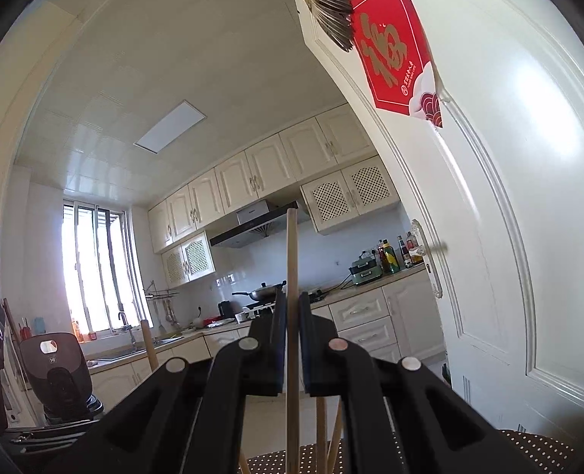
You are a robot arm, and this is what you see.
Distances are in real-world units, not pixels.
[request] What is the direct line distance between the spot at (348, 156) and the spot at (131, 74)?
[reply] 1.70 m
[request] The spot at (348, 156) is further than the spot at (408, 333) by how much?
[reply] 0.41 m
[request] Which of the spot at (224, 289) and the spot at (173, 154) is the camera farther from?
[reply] the spot at (224, 289)
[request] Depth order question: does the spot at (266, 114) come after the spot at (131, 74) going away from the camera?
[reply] yes
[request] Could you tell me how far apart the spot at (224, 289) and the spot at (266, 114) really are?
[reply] 1.79 m
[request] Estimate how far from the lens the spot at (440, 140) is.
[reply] 0.36 m
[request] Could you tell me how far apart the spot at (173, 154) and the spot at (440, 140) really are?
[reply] 2.02 m
